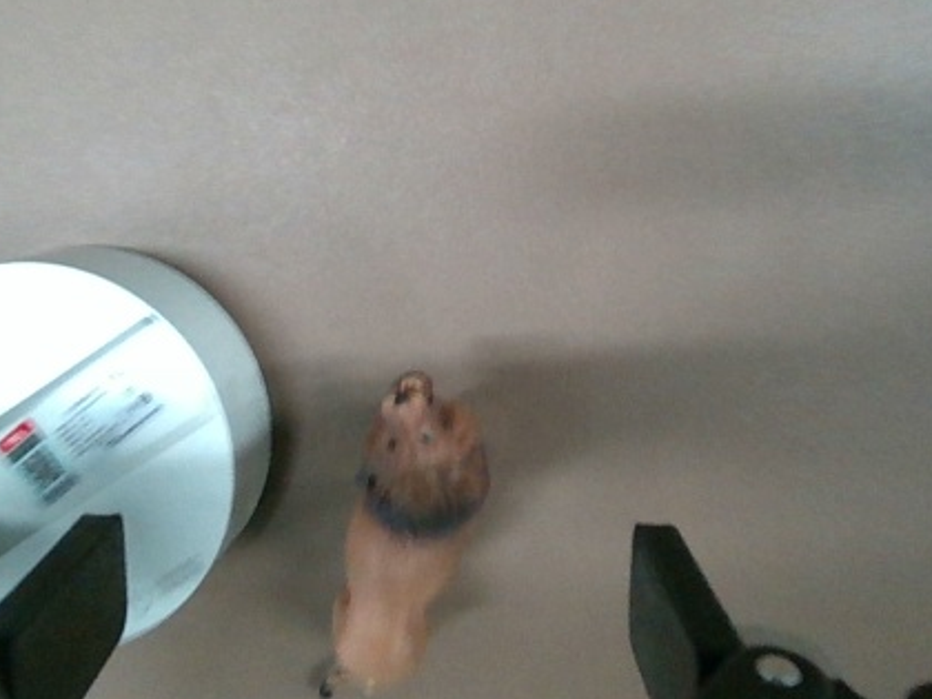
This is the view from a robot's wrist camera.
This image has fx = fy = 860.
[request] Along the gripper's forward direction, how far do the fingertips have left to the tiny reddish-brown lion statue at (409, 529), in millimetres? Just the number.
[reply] 38
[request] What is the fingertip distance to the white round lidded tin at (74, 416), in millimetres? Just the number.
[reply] 134
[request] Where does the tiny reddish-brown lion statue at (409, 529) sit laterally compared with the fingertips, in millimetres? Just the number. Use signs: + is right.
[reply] +5
